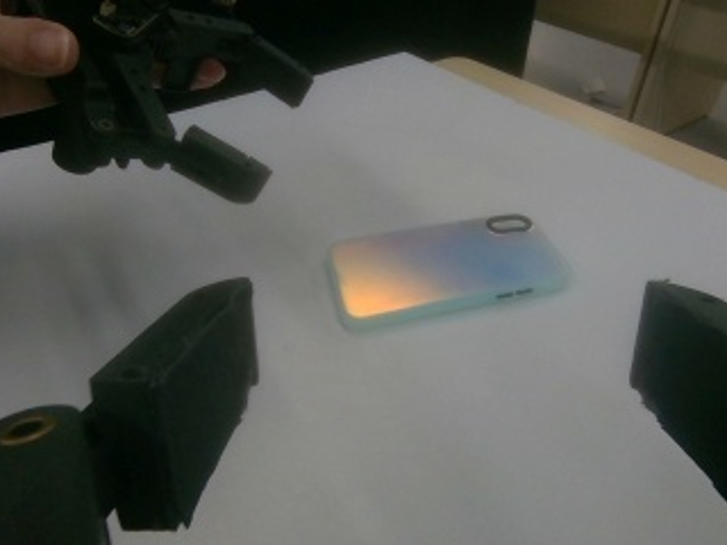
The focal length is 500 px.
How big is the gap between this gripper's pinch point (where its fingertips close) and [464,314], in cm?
18.6

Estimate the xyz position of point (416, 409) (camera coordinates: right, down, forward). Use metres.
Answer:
(0.027, 0.068, 0.244)

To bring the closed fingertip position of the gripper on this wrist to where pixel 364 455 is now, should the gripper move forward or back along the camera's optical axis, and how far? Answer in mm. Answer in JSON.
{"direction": "forward", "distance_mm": 117}

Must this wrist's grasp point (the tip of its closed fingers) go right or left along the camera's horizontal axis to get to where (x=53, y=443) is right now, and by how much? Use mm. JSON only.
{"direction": "left", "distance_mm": 53}

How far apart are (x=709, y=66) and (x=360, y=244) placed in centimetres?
162.2

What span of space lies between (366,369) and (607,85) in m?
2.40

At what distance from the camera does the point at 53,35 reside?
19.0 centimetres

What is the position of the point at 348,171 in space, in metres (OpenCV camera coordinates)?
(-0.012, -0.085, 0.418)

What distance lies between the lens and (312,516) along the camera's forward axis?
20.9 cm

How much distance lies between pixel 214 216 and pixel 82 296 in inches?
4.04

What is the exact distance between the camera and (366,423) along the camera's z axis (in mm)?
240

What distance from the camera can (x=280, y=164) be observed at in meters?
0.43

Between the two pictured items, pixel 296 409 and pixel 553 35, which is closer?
pixel 296 409

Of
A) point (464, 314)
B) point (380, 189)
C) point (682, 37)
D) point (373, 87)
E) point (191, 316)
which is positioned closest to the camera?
point (191, 316)

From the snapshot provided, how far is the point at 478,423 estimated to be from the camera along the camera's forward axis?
23.6 cm

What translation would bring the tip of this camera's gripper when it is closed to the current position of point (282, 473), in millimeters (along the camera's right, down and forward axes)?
(-53, 84, 113)

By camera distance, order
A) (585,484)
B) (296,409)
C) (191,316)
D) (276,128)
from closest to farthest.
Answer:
(191,316)
(585,484)
(296,409)
(276,128)

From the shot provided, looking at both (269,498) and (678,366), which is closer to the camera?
(678,366)

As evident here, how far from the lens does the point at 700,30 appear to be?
4.560 feet

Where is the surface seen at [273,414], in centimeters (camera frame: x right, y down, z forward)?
(-4.4, 7.0, 24.8)

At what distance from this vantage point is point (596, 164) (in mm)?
413

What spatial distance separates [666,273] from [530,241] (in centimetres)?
8.9

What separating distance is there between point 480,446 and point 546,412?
3.9cm

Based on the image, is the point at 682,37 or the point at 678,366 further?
the point at 682,37

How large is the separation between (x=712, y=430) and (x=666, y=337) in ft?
0.06

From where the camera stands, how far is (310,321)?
29.4cm

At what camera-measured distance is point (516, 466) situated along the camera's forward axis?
21.8 centimetres
